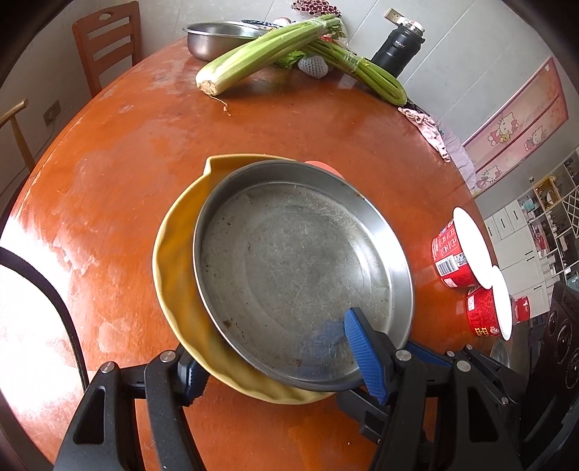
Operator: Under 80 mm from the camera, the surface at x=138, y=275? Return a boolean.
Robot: False
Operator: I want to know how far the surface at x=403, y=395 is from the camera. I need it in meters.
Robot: ~0.054 m
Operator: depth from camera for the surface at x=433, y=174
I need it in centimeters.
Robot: ~36.0 cm
